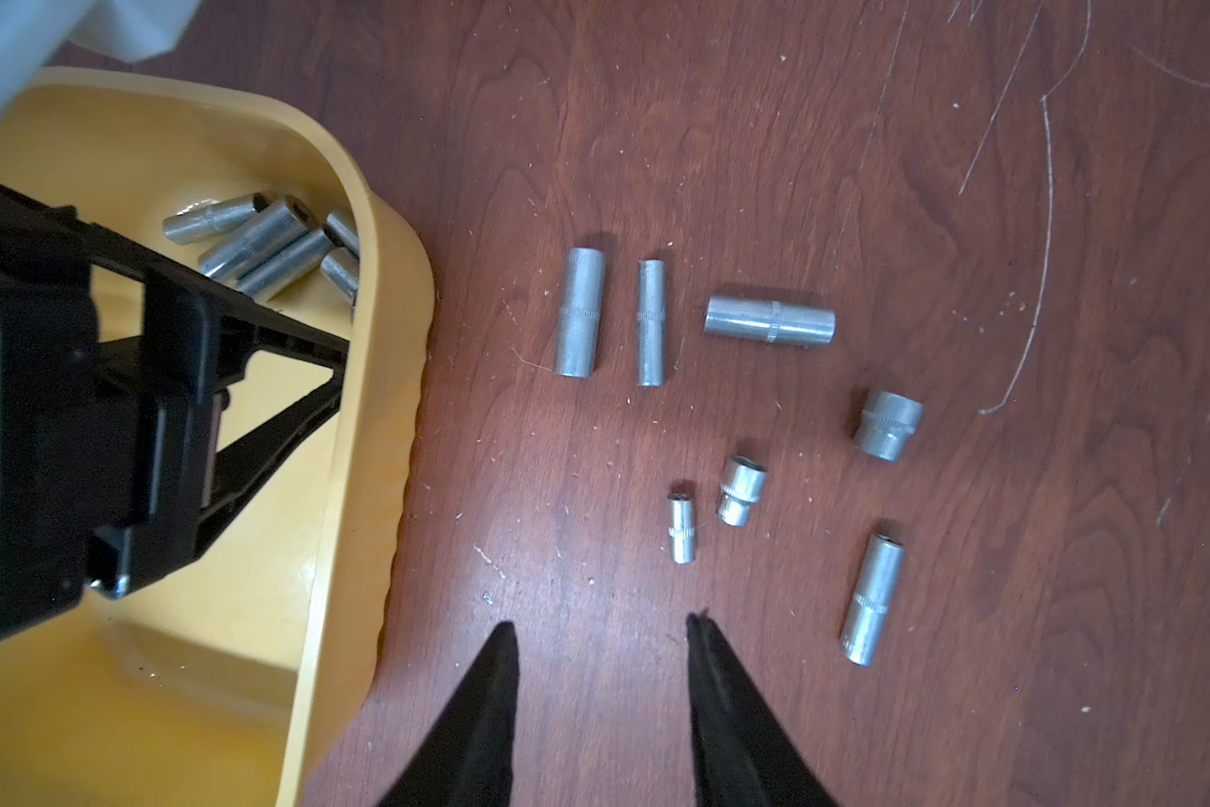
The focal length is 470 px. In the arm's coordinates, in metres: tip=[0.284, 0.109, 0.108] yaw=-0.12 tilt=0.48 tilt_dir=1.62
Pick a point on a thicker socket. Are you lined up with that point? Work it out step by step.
Thicker socket: pixel (583, 281)
Where the gripper would land: (637, 518)
Offset right in the image ≈ -0.021 m
Offset up in the image ≈ 0.089 m
Image right, in the arm's axes = (cos(yaw), sin(yaw)) = (cos(-0.12), sin(-0.12)) = (0.993, -0.120)
Image up, in the arm's axes = (-sin(yaw), cos(yaw)) = (0.120, 0.993)
Move = offset right × image right + offset up × image up = -0.021 × (0.993, -0.120) + 0.089 × (0.120, 0.993) = (-0.010, 0.091) m
Goal = tip + move = (0.284, 0.109) + (-0.010, 0.091) = (0.274, 0.200) m
Length of the move = √((-0.010)² + 0.091²) = 0.092 m
Lined up (within 0.02 m)? 0.092 ≥ 0.02, so no
